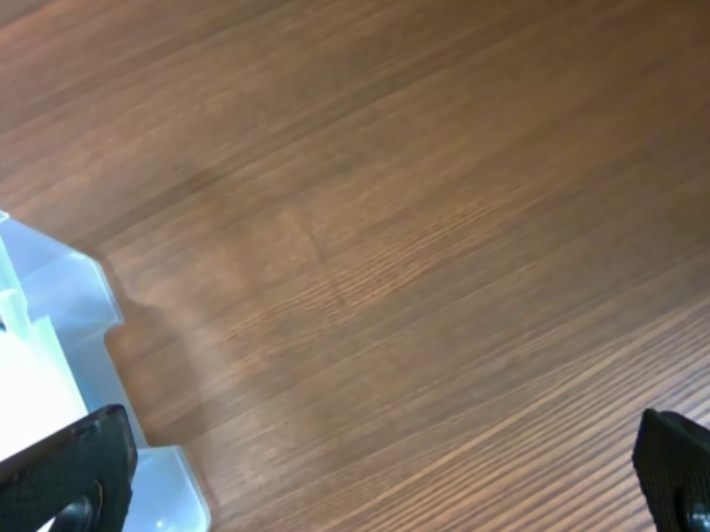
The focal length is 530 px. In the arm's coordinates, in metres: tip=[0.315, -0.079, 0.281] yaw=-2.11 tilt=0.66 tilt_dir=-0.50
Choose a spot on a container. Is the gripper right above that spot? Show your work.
Container: pixel (42, 307)
Going straight down, the gripper lands at: (412, 379)
Offset right in the picture: about -0.214 m
Offset up in the picture: about 0.042 m
Picture right, in the arm's axes = (cos(yaw), sin(yaw)) = (cos(-2.11), sin(-2.11)) = (-0.513, -0.858)
Picture up, in the arm's axes = (-sin(yaw), cos(yaw)) = (0.858, -0.513)
Move = offset right * picture right + offset up * picture up = -0.214 * (-0.513, -0.858) + 0.042 * (0.858, -0.513) = (0.146, 0.162) m
Goal = tip + move = (0.315, -0.079) + (0.146, 0.162) = (0.461, 0.083) m
Length of the move = sqrt(0.146^2 + 0.162^2) = 0.218 m
Lined up (within 0.02 m)? 0.218 >= 0.02, so no
